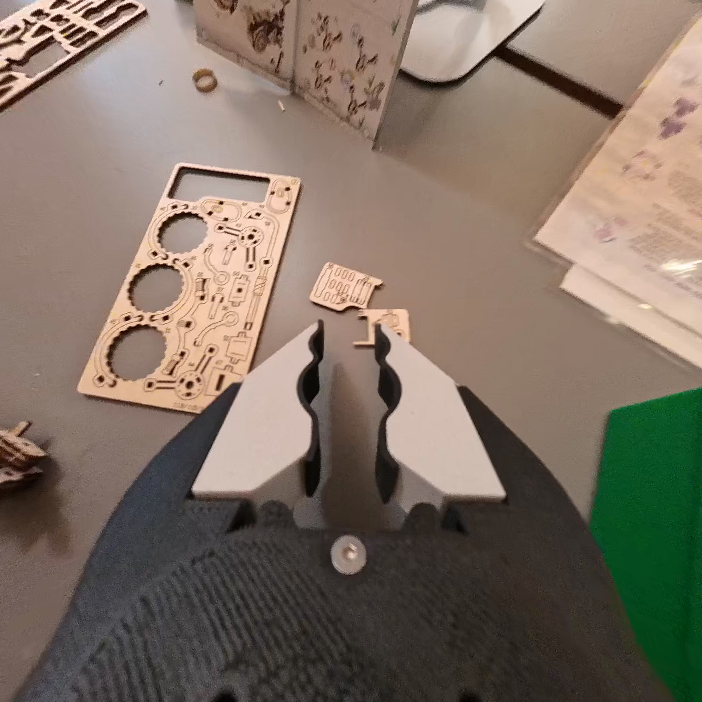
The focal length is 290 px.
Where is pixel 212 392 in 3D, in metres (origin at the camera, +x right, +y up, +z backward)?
(-0.075, -0.023, -0.161)

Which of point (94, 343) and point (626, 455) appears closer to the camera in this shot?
point (626, 455)

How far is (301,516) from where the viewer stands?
14.5 cm

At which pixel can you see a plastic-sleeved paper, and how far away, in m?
[626,208], 0.195 m

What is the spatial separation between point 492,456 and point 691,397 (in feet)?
0.357

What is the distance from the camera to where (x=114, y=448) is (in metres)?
0.155

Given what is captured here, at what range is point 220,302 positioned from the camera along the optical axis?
17.7 cm

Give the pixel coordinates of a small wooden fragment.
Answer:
(391, 323)

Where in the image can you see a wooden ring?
(205,79)

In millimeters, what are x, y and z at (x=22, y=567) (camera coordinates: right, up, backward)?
(-155, -102, -139)

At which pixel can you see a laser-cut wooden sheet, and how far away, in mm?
(197, 289), 181 mm

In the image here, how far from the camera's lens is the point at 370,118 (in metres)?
0.204

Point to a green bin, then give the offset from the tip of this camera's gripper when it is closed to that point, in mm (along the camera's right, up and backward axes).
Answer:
(653, 532), offset (112, -82, 43)

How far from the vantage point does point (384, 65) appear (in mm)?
181

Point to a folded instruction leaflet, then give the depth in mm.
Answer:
(323, 57), 203 mm

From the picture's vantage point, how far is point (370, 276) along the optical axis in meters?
0.183

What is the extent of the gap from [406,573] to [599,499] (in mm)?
148

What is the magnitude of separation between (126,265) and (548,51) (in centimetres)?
36.8

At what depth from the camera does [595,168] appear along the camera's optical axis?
20.6 centimetres

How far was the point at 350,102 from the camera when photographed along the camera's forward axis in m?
0.207

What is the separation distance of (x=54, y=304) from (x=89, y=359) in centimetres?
4.9

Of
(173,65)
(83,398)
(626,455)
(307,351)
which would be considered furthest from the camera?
(173,65)

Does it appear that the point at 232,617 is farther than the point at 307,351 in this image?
No
